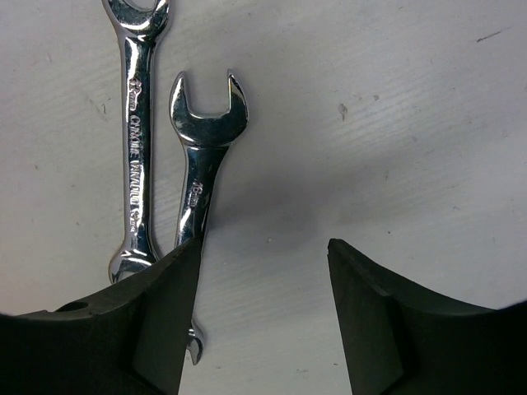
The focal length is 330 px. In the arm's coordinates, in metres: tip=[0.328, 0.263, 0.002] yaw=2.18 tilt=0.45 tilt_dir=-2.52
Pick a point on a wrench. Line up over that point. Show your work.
Wrench: pixel (140, 28)
Spot straight below the gripper: (263, 234)
Offset right in the image ≈ -0.045 m
Offset up in the image ≈ 0.093 m
Image right, in the arm's axes = (cos(yaw), sin(yaw)) = (cos(2.18), sin(2.18)) = (-0.572, 0.820)
Image up, in the arm's axes = (-sin(yaw), cos(yaw)) = (-0.820, -0.572)
Move = offset right · image right + offset up · image up = -0.045 · (-0.572, 0.820) + 0.093 · (-0.820, -0.572) = (-0.051, -0.090) m
New position = tip + move = (0.328, 0.263) + (-0.051, -0.090) = (0.277, 0.173) m
Length of the move = √((-0.051)² + (-0.090)²) = 0.103 m
Already lined up (within 0.02 m)? 0.103 ≥ 0.02, so no
